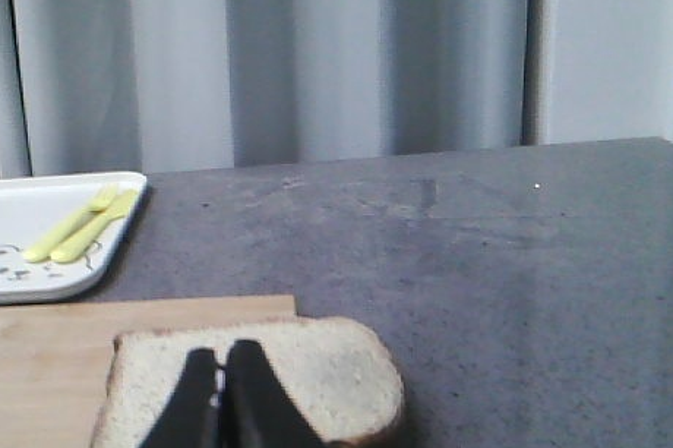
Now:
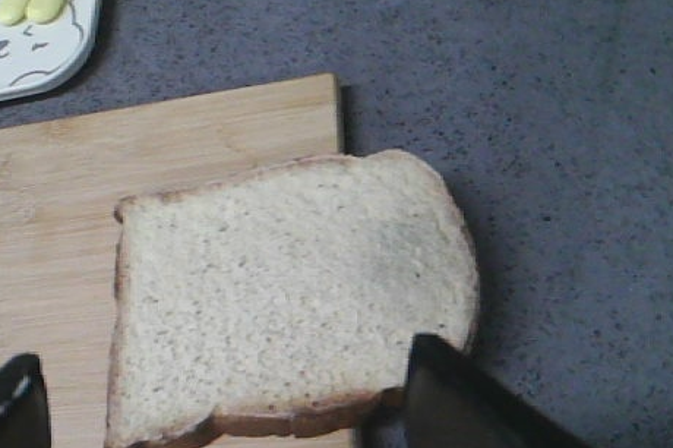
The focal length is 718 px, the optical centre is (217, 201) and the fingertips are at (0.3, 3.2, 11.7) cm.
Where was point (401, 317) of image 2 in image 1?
[344, 404]
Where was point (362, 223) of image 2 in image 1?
[315, 353]
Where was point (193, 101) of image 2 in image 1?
[181, 301]
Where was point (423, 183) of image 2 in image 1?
[362, 336]
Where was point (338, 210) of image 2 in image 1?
[297, 345]
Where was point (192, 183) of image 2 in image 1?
[182, 326]
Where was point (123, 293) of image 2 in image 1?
[115, 381]
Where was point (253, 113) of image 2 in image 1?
[229, 309]
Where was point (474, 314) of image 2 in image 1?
[400, 404]
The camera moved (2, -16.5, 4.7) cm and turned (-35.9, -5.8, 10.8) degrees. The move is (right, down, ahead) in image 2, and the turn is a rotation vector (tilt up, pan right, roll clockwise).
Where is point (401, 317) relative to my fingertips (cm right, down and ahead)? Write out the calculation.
In image 1: (344, 404)
Lens distortion: small
Corrected for the turn = (344, 404) rotated by (35.9, 5.8, -10.8) degrees = (422, -98)
Parallax in y = -98 - 317 = -415 px
Pixels from centre = -98 - 201 = -299 px
Depth = (focal length · move down - pixels from centre · move ahead) / parallax = (718 · (-16.5) - (-299) · 4.7) / (-415) = (-11847 - (-1405.3)) / (-415) = -10441.7 / (-415) = 25.2 cm
Right of the camera = (x - centre x) · depth / focal length = (401 - 217) · 25.2 / 718 = 6.5 cm
Down from the camera = (y - centre y) · depth / focal length = (317 - 201) · 25.2 / 718 = 4.1 cm
From the fingertips = (right, down, depth) - fingertips = (6.5, 4.1, 25.2) - (0.3, 3.2, 11.7) = (6.2, 0.9, 13.5) cm
Is that point where the fingertips would close? no
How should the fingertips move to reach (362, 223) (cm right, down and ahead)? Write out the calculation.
In image 1: (315, 353)
Lens distortion: small
Corrected for the turn = (315, 353) rotated by (35.9, 5.8, -10.8) degrees = (387, -150)
Parallax in y = -150 - 223 = -373 px
Pixels from centre = -150 - 201 = -351 px
Depth = (focal length · move down - pixels from centre · move ahead) / parallax = (718 · (-16.5) - (-351) · 4.7) / (-373) = (-11847 - (-1649.7)) / (-373) = -10197.3 / (-373) = 27.3 cm
Right of the camera = (x - centre x) · depth / focal length = (362 - 217) · 27.3 / 718 = 5.5 cm
Down from the camera = (y - centre y) · depth / focal length = (223 - 201) · 27.3 / 718 = 0.8 cm
From the fingertips = (right, down, depth) - fingertips = (5.5, 0.8, 27.3) - (0.3, 3.2, 11.7) = (5.2, -2.4, 15.6) cm
Is that point where the fingertips would close? no
